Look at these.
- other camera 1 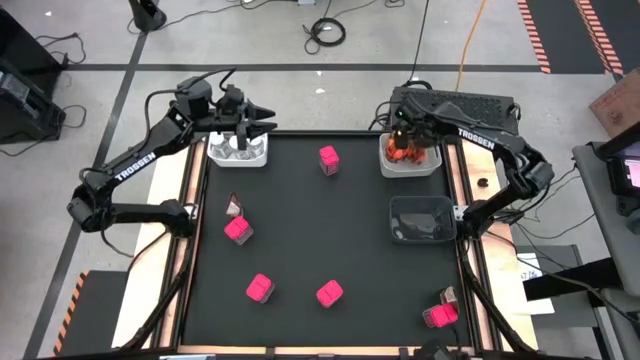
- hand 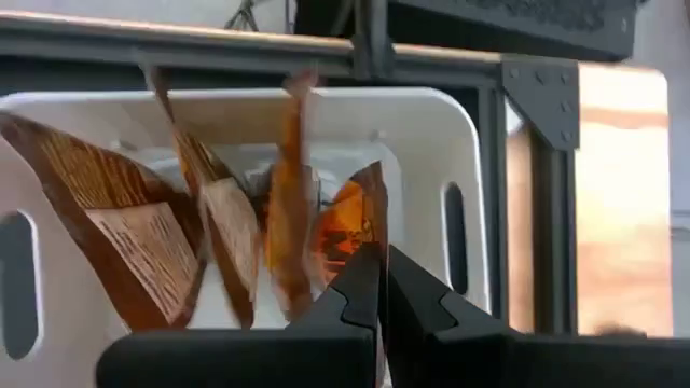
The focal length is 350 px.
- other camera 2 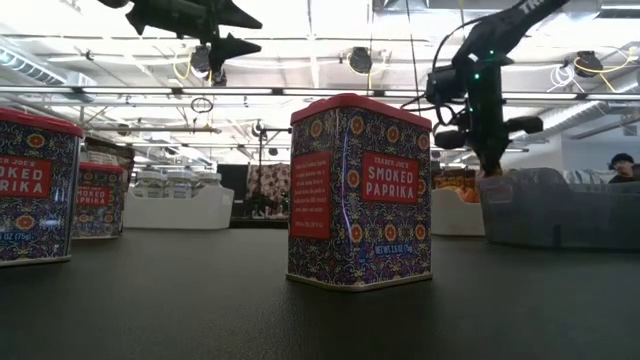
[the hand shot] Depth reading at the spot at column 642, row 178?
The spot at column 642, row 178 has a depth from the camera of 27.6 centimeters.

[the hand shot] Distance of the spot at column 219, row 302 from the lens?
The spot at column 219, row 302 sits 20.6 centimeters from the camera.

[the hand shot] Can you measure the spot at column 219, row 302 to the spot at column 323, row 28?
The spot at column 323, row 28 lies at a distance from the spot at column 219, row 302 of about 52.4 centimeters.

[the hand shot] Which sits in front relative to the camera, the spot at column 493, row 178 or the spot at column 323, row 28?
Of the spot at column 323, row 28 and the spot at column 493, row 178, the one nearer the lens is the spot at column 493, row 178.

